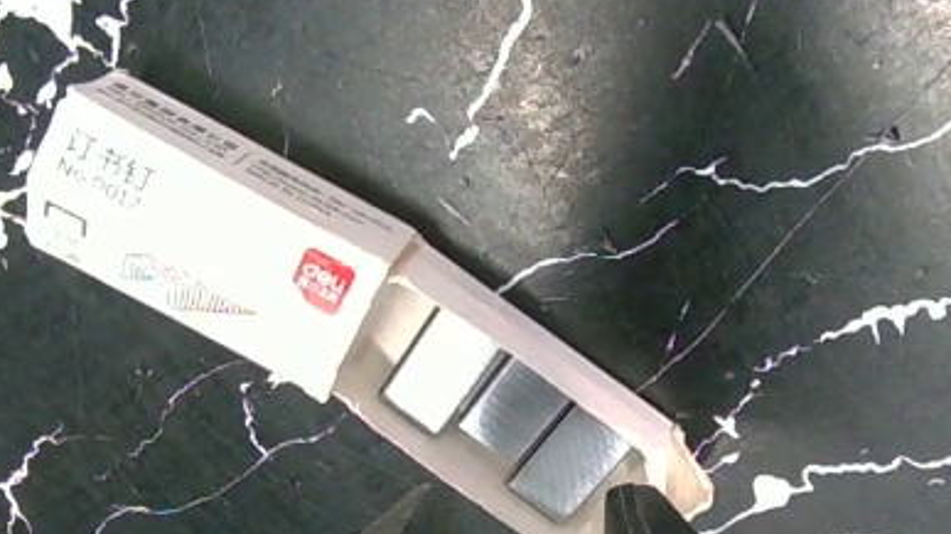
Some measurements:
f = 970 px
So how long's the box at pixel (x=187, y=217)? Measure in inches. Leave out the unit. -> 4.6
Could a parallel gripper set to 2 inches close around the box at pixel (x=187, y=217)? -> yep
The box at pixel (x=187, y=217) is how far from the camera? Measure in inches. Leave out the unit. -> 5.8
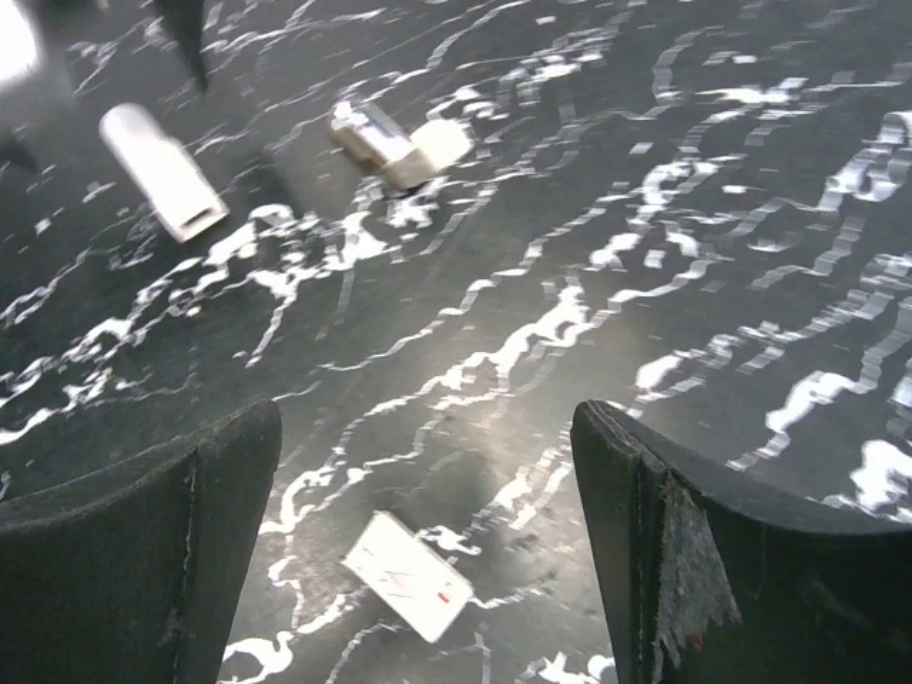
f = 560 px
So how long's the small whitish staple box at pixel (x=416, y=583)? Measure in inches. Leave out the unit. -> 2.2
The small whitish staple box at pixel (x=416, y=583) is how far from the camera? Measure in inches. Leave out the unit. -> 10.0
